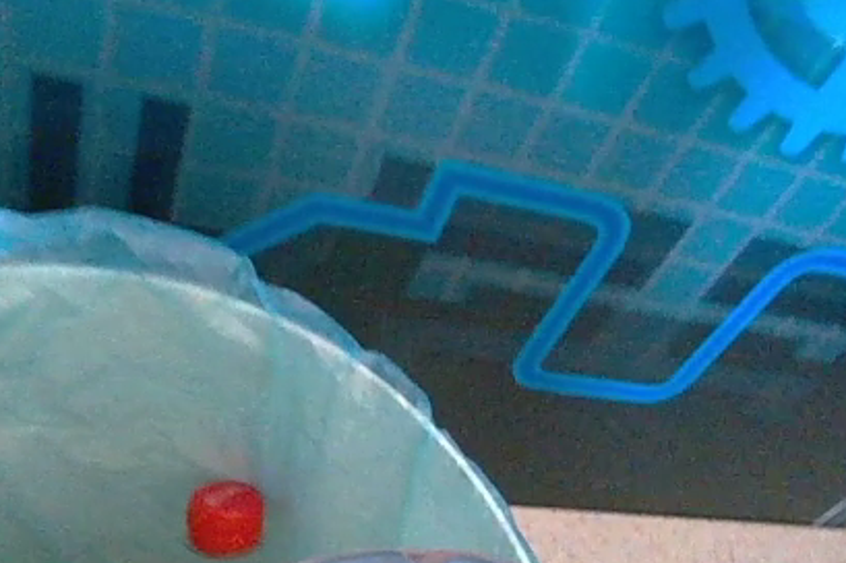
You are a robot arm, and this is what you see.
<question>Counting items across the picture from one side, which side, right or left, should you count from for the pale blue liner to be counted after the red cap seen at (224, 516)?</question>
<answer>Right.</answer>
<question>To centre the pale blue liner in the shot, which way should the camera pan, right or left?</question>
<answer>Left.</answer>
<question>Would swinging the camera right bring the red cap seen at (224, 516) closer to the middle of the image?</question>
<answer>No.</answer>
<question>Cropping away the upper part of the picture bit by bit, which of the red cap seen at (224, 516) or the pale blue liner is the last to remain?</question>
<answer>The red cap.</answer>
